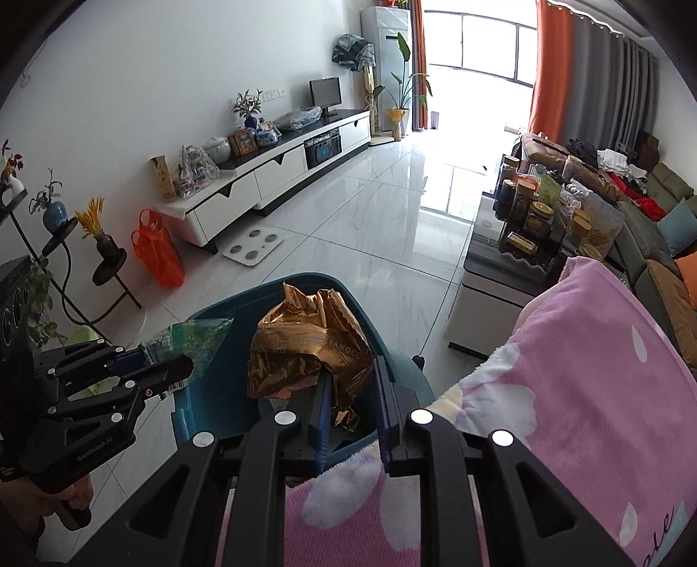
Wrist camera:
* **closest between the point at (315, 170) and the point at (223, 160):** the point at (223, 160)
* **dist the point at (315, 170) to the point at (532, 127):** 260.0 centimetres
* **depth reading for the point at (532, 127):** 207.7 centimetres
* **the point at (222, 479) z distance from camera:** 5.7 centimetres
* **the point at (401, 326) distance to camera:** 105.2 centimetres
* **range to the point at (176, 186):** 119.2 centimetres
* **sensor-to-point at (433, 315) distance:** 107.7 centimetres
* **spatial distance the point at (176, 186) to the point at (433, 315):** 153.1 centimetres
